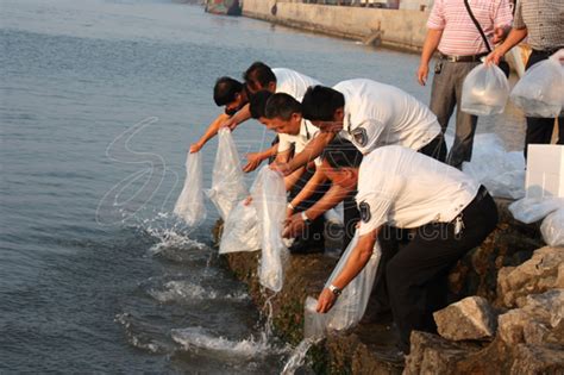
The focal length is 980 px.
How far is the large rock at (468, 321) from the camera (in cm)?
505.9
